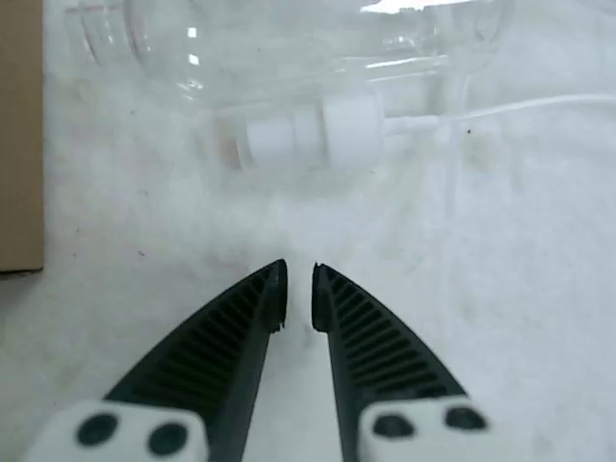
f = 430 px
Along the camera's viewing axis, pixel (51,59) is 138 millimetres out.
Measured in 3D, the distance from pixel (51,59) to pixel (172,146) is 47 millimetres.
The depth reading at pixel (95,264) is 136 millimetres.
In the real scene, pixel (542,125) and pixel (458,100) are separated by 31 millimetres, point to point.
